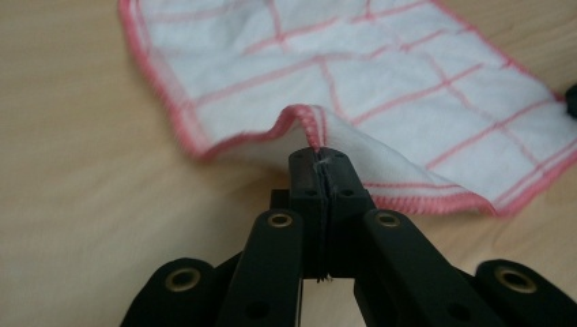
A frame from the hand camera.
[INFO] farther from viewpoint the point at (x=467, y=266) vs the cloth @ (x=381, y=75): the cloth @ (x=381, y=75)
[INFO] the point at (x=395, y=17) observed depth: 25cm
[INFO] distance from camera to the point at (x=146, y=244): 13cm
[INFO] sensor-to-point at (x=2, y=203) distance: 13cm
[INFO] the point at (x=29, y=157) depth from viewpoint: 14cm
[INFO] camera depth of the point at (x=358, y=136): 14cm
